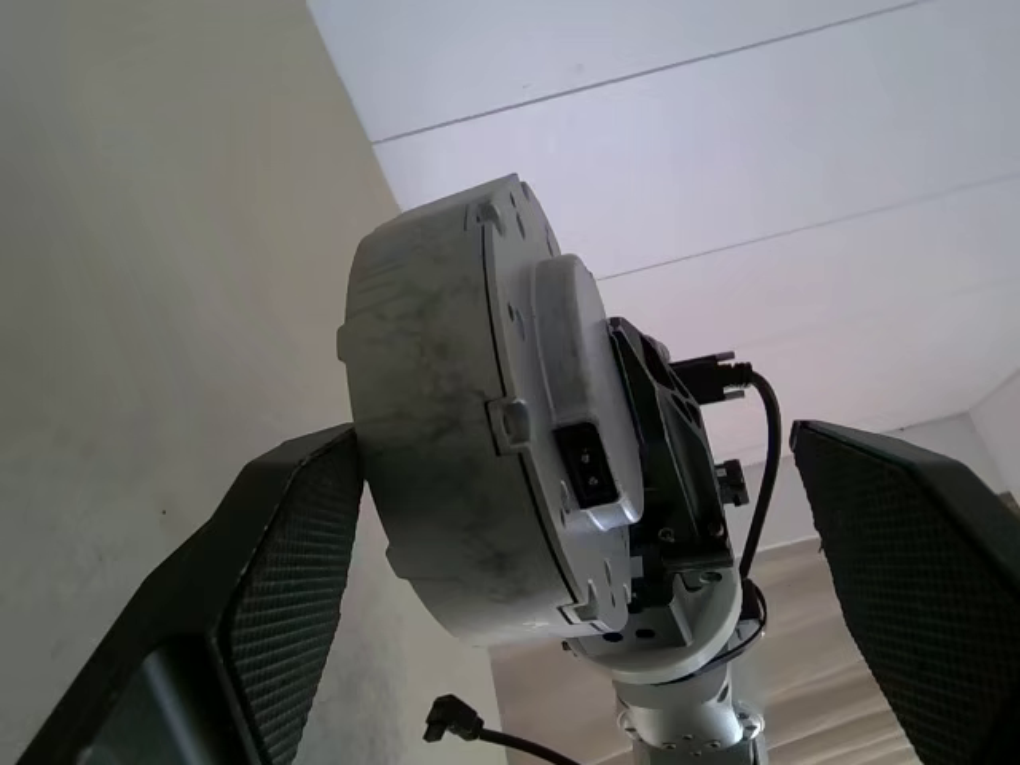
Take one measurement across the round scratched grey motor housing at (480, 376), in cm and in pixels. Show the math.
True size ~ 7.5 cm
Edges: (437, 203), (545, 634)
Size in the image = sqrt((545 - 437)**2 + (634 - 203)**2) = 444 px
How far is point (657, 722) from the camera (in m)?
0.256
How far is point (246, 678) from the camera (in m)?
0.061
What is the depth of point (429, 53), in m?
0.575
